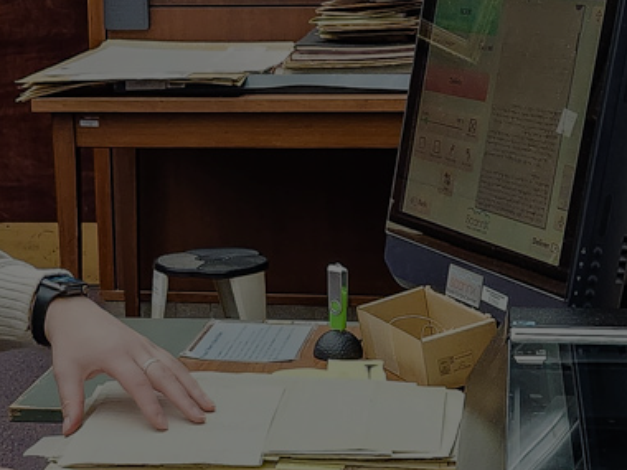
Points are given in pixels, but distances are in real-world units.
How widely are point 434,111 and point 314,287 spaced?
209 centimetres

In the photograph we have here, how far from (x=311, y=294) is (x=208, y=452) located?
8.31 feet

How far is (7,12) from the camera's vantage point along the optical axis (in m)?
4.55

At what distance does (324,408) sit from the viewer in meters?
1.31

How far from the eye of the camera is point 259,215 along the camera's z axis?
367 cm

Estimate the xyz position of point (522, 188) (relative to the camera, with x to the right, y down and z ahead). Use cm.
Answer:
(20, -4, 146)

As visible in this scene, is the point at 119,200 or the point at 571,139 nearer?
the point at 571,139

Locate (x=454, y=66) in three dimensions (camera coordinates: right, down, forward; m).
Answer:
(0.15, -0.18, 1.58)

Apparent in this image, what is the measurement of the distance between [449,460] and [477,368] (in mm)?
133

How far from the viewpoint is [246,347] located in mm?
1663

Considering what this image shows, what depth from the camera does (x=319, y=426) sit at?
1259mm

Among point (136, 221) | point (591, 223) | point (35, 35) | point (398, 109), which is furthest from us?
point (35, 35)

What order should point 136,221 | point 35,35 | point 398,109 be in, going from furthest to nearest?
point 35,35, point 136,221, point 398,109

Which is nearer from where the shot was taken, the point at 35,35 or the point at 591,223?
the point at 591,223

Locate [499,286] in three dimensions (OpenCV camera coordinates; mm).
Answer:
(187, 52, 1504)

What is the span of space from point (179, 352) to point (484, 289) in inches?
14.3

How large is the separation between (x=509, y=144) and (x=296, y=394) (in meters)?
0.35

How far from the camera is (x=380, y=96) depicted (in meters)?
2.80

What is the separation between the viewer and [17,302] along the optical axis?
1481 mm

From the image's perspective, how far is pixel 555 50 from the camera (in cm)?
143

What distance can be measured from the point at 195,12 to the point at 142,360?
230 cm

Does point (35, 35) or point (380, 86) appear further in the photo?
point (35, 35)

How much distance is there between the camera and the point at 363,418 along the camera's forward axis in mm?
1296
